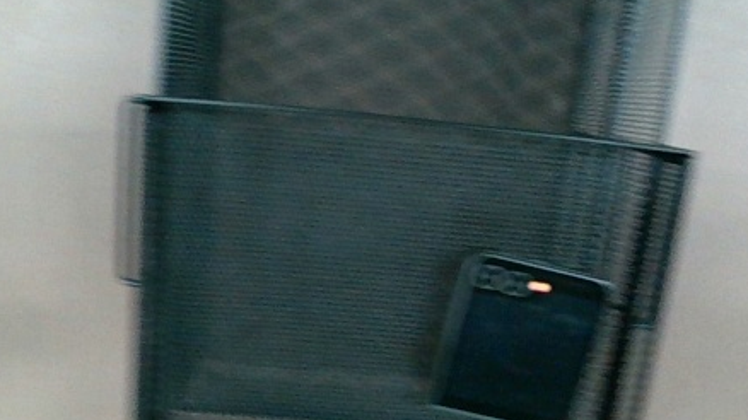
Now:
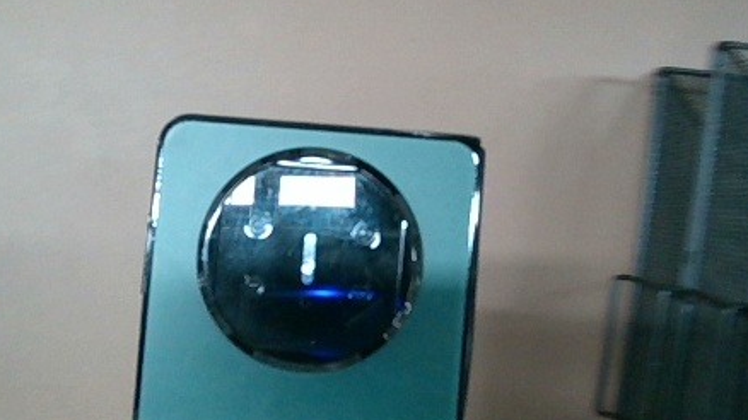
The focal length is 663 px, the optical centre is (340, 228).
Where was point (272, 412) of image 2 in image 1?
out of view
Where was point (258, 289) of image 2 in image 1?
out of view
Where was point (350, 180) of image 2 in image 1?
out of view
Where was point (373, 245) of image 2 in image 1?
out of view
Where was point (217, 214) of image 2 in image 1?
out of view
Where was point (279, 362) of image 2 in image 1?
out of view
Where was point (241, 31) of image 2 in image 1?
out of view
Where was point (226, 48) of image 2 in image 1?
out of view
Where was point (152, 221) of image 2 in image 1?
out of view
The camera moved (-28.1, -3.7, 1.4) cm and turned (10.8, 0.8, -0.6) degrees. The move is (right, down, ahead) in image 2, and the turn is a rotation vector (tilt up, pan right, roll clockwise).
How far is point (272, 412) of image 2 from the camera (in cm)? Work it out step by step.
Same point in image 1: out of view, so can't triangulate
Estimated depth ≈ 13.9 cm
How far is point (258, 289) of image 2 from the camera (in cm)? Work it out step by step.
Same point in image 1: out of view, so can't triangulate
Estimated depth ≈ 13.8 cm
